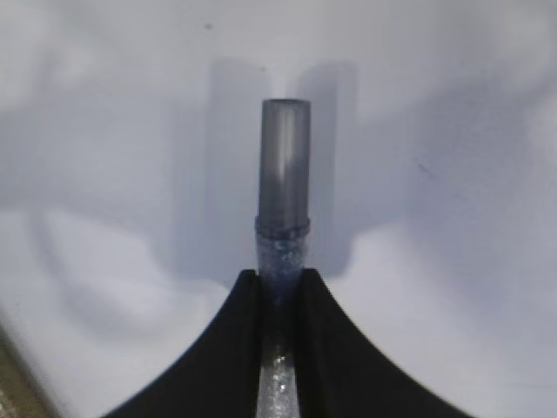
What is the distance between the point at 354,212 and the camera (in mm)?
123

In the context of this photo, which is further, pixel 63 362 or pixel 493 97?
pixel 63 362

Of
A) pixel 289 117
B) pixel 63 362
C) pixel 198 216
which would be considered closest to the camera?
pixel 289 117

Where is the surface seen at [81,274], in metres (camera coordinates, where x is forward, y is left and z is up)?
(0.133, 0.062, -0.025)

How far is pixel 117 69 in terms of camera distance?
112 mm

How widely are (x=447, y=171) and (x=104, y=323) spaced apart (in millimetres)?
116

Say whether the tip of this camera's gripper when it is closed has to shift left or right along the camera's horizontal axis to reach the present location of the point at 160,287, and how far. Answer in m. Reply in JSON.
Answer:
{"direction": "left", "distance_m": 0.036}

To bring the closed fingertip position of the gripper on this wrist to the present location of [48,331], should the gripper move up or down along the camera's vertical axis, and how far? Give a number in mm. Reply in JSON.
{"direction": "down", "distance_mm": 20}

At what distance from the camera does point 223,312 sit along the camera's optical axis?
0.093m

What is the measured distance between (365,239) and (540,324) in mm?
62

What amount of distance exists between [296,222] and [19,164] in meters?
0.081

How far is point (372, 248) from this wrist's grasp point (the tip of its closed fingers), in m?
0.030

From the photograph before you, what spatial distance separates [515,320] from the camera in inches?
5.25

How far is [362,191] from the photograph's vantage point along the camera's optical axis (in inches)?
4.77

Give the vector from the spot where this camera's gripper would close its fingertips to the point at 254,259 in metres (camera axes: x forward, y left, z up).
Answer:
(0.008, 0.007, 0.005)

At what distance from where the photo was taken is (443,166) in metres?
0.118

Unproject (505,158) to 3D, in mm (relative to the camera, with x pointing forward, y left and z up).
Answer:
(117, -61, 9)

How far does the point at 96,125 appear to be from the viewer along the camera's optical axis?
0.384ft

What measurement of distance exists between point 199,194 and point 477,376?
0.108m

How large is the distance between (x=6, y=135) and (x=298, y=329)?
0.095 m

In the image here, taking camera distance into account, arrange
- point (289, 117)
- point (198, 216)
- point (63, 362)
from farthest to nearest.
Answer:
point (63, 362)
point (198, 216)
point (289, 117)

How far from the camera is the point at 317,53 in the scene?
10.9 cm

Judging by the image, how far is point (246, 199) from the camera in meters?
0.123

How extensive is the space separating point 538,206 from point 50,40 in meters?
0.139

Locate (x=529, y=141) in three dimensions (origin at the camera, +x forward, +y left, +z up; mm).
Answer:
(115, -66, 14)

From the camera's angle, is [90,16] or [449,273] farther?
[449,273]
